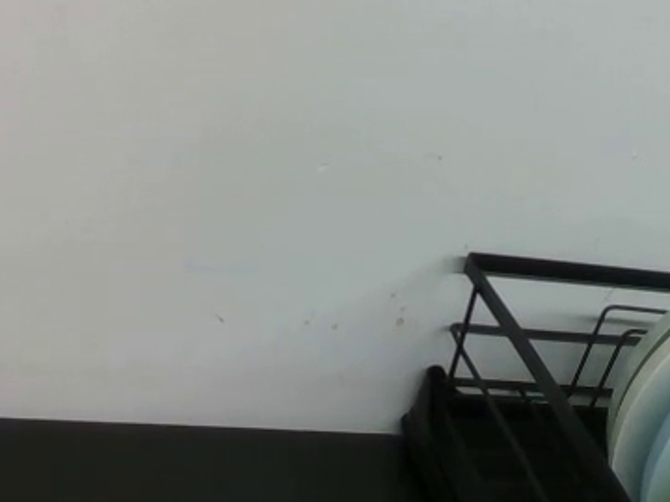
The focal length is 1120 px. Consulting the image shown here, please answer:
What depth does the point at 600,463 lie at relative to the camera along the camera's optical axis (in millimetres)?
541

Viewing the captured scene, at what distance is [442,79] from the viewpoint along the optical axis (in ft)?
2.090

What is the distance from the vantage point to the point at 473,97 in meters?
0.646

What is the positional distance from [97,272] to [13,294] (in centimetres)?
4.7

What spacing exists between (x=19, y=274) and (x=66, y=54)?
0.132 m

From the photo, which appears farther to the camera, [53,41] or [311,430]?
[311,430]

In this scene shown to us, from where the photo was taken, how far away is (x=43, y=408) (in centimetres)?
69.3

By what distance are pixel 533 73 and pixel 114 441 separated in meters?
0.325

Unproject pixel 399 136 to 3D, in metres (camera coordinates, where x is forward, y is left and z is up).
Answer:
(0.650, -0.037, 0.067)

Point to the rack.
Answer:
[512, 341]

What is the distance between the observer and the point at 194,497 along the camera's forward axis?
0.644 metres

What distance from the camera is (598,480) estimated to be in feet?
1.761

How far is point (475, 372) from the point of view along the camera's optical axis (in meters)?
0.724

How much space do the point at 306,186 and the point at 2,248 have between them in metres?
0.169

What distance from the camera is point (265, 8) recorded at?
598 mm

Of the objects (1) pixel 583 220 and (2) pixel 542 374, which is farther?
(1) pixel 583 220

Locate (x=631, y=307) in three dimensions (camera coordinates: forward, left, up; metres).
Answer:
(0.758, -0.203, -0.039)

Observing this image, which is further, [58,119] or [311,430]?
[311,430]
